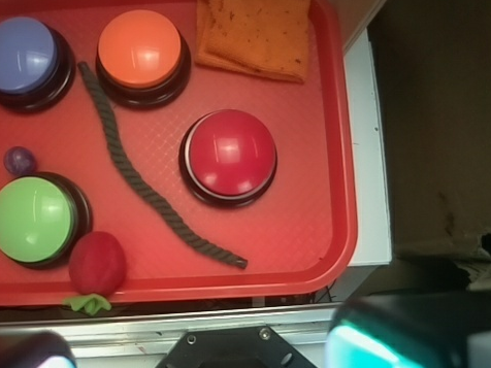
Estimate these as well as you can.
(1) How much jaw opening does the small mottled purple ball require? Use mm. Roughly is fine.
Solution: 25
